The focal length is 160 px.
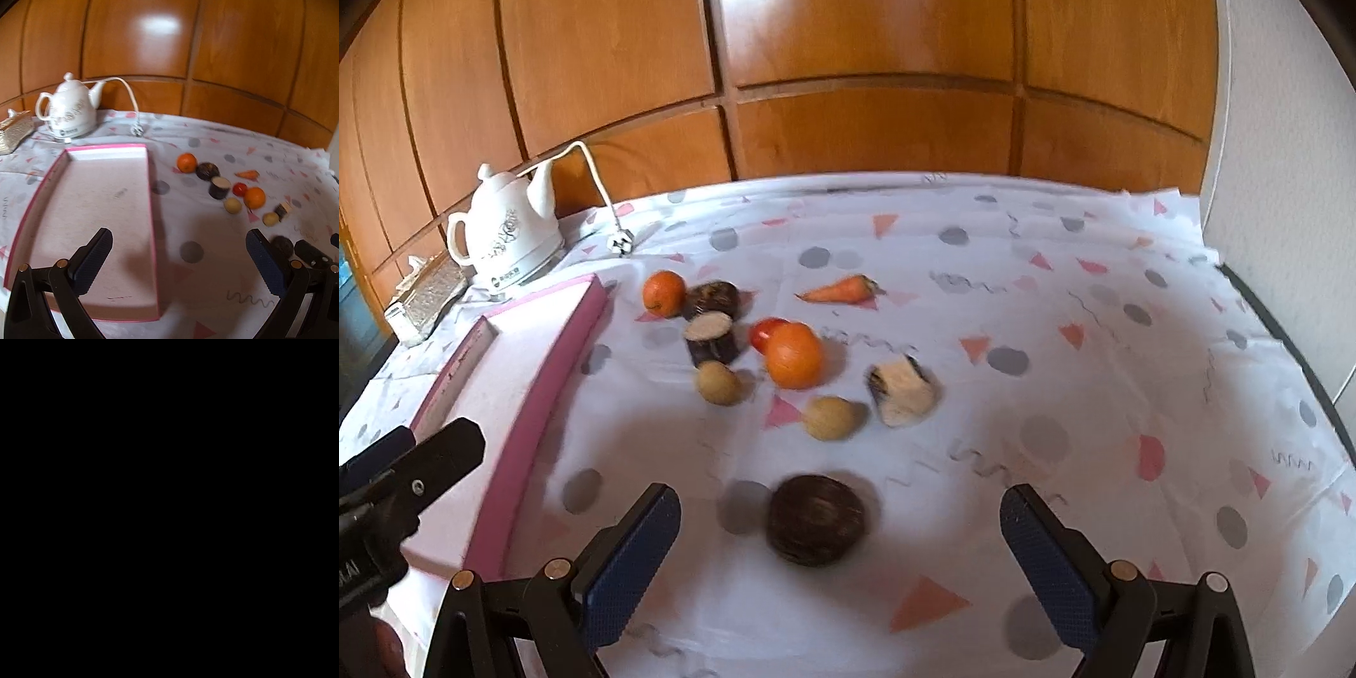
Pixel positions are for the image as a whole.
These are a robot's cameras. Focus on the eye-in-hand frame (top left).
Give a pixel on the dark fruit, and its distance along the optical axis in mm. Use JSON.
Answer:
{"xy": [282, 246], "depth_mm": 162}

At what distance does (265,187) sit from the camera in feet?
1.018

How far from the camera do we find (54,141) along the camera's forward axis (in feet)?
1.284

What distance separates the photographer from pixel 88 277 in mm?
63

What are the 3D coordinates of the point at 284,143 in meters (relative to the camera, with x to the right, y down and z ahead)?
(0.455, -0.113, 0.516)

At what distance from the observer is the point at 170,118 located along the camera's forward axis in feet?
1.622

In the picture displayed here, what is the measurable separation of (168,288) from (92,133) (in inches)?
17.25

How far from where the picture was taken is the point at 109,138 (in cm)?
36.6

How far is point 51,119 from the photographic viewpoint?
0.349 meters

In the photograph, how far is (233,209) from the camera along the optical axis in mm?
230

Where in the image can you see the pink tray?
(151, 208)

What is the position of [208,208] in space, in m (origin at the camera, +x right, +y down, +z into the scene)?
(0.061, 0.061, 0.241)

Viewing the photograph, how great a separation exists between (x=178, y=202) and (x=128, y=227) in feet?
0.287

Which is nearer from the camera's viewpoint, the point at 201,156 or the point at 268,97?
the point at 201,156

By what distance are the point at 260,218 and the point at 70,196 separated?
1.061 ft

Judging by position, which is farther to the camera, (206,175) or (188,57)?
(188,57)

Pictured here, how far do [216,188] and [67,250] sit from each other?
0.242m

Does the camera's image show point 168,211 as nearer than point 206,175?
Yes

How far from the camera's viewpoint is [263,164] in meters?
0.387
